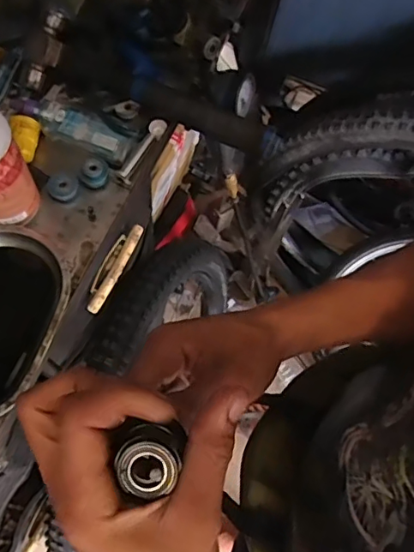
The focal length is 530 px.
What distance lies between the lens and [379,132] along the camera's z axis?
1106 millimetres

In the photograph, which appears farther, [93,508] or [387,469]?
[387,469]

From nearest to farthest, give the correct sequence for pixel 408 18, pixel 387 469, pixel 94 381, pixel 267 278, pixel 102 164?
pixel 94 381, pixel 387 469, pixel 102 164, pixel 408 18, pixel 267 278

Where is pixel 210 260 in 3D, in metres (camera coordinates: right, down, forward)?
(0.000, -0.030, 1.050)

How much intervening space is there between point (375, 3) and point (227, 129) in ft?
2.194

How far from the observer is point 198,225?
1.144 m

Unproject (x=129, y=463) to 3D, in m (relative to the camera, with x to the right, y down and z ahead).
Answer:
(-0.035, 0.084, 0.231)

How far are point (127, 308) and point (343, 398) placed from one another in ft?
1.235

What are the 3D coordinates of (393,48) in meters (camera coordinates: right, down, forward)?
(0.390, -0.486, 1.218)

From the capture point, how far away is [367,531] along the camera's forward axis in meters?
0.344

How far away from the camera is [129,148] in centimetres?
64.8

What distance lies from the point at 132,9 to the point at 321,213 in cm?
99.4

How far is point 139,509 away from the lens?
0.226 meters

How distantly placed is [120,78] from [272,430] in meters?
0.455

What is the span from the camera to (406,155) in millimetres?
1195

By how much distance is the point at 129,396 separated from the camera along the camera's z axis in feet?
0.753

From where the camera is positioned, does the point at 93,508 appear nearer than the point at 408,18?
Yes

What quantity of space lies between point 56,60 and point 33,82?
0.152 feet

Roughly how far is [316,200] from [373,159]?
1.259 feet

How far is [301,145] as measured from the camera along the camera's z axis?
3.948 ft

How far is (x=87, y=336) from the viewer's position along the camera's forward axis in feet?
2.614

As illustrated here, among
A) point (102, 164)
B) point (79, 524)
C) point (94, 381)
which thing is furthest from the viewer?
point (102, 164)

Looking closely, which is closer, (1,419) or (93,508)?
(93,508)
